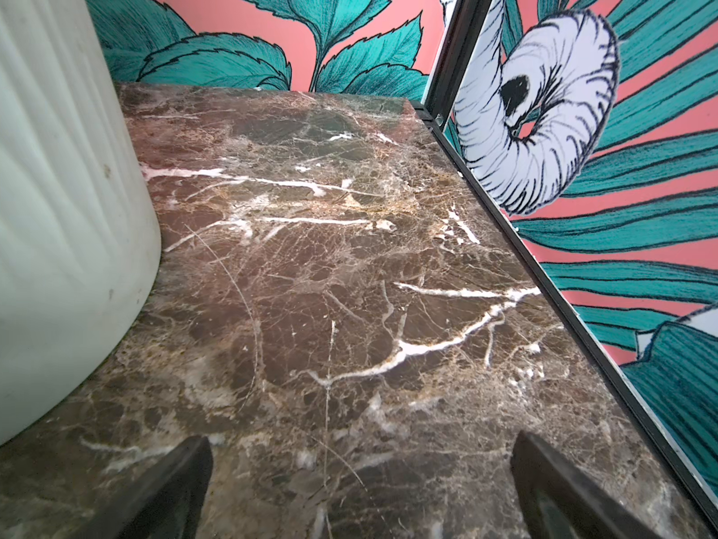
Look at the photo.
Looking at this photo, what's the depth of the spot at (178,246)? (Unit: centimeters) Answer in JSON.
=> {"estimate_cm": 20.2}
Do you think the spot at (26,404) or the spot at (437,249) is closer to the camera? Answer in JSON.
=> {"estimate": "spot at (26,404)"}
Estimate the distance from the camera to the spot at (528,504). (Unit: centimeters) Answer in JSON.
=> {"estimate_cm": 8.4}
Find the distance between the spot at (510,509) and the camera. (Unit: centimeters) Answer in JSON.
=> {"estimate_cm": 14.5}
Camera distance of the spot at (144,155)? (Unit: centimeters) Answer in JSON.
=> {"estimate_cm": 25.2}
Give an estimate of the distance between the spot at (178,246) and the spot at (26,404). (Unit: centimeters) Answer in JSON.
=> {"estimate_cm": 10.4}
Work out how far the spot at (678,240) is from the camera's viewpoint. (Unit: centimeters) Answer in JSON.
=> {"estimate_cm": 21.8}
Measure the spot at (510,509) to the spot at (437,249), straight line. (Unit: centimeters) Answer in JSON.
=> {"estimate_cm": 16.0}
